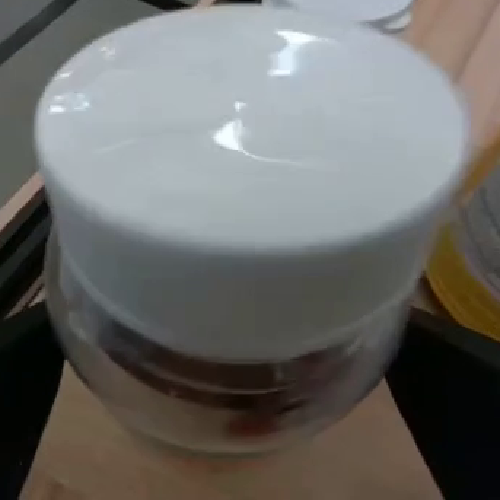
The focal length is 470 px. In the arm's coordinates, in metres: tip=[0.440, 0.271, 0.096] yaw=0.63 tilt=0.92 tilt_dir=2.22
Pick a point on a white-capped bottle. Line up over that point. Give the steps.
White-capped bottle: pixel (244, 223)
Going straight down, the gripper lands at: (232, 324)
Error right in the image: about -0.002 m
Error up in the image: about -0.012 m (measured parallel to the ground, though from here the point appears above the landing spot)
Image right, in the arm's axes = (cos(yaw), sin(yaw)) = (cos(0.63), sin(0.63)) = (0.808, 0.589)
Image up, in the arm's axes = (-sin(yaw), cos(yaw)) = (-0.589, 0.808)
Move = error right * image right + error up * image up = -0.002 * (0.808, 0.589) + (-0.012) * (-0.589, 0.808) = (0.005, -0.011) m
Target = tip + move = (0.440, 0.271) + (0.005, -0.011) = (0.445, 0.260) m
Distance to move = sqrt(0.005^2 + (-0.011)^2) = 0.012 m
Already lined up (within 0.02 m)? 0.012 < 0.02, so yes
